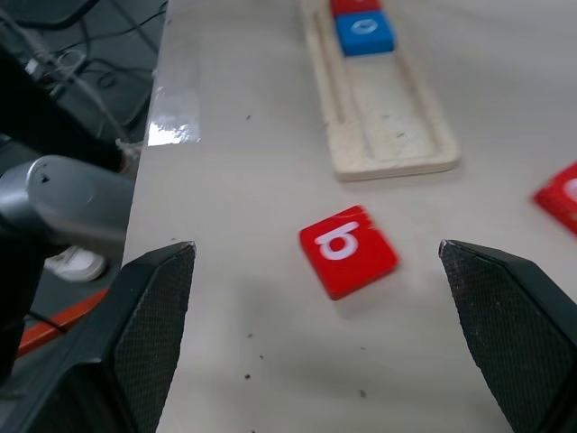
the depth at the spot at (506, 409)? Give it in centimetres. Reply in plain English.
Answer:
From the viewpoint of this photo, the spot at (506, 409) is 7.3 cm away.
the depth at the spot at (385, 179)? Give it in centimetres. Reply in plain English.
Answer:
From the viewpoint of this photo, the spot at (385, 179) is 17.1 cm away.
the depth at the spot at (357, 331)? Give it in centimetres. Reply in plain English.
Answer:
From the viewpoint of this photo, the spot at (357, 331) is 13.5 cm away.
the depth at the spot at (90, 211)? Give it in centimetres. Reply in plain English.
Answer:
From the viewpoint of this photo, the spot at (90, 211) is 35.0 cm away.
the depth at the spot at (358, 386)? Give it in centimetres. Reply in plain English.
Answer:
From the viewpoint of this photo, the spot at (358, 386) is 12.3 cm away.
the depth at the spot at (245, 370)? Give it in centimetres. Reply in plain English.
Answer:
From the viewpoint of this photo, the spot at (245, 370) is 13.0 cm away.
